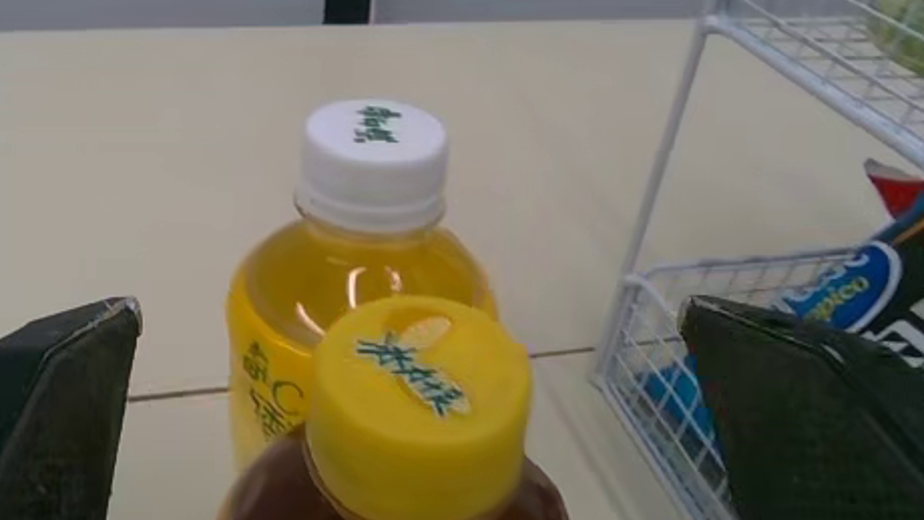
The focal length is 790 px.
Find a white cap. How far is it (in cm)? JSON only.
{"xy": [372, 167], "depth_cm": 15.0}
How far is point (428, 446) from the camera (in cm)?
8.6
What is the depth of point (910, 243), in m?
0.23
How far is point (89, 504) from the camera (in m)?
0.08
